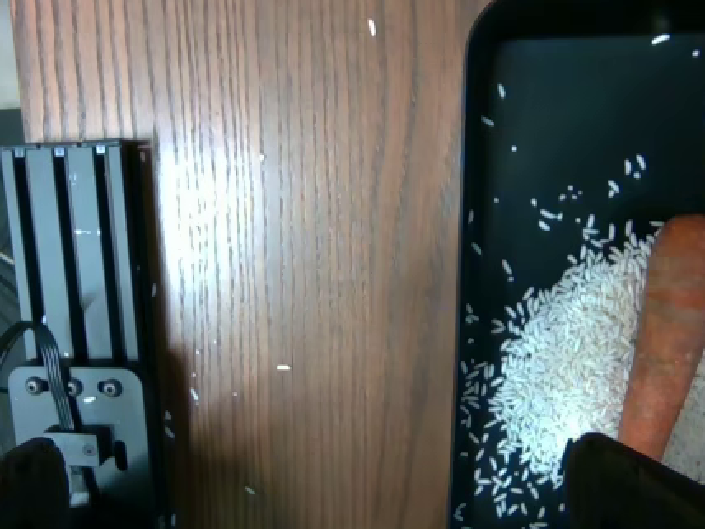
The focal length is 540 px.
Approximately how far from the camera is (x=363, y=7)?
236mm

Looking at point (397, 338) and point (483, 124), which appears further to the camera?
point (397, 338)

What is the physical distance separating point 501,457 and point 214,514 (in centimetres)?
15.5

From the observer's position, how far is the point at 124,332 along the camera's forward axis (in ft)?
0.818

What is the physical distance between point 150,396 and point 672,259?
0.239 metres

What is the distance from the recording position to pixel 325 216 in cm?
25.3

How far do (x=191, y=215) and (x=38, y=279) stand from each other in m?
0.081

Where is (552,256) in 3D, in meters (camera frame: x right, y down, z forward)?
(0.090, -0.004, 0.249)

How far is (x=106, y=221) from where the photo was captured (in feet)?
0.783

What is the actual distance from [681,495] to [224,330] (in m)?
0.221

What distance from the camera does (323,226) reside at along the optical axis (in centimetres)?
25.3

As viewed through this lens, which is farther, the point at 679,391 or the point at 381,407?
the point at 381,407

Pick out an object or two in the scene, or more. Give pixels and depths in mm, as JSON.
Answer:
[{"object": "black tray", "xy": [480, 228], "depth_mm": 248}]

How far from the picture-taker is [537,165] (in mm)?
242

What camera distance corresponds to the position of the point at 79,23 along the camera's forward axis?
24.1 centimetres

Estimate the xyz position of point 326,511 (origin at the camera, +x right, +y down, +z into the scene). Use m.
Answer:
(-0.014, 0.131, 0.280)

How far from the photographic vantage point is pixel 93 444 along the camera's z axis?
242 millimetres
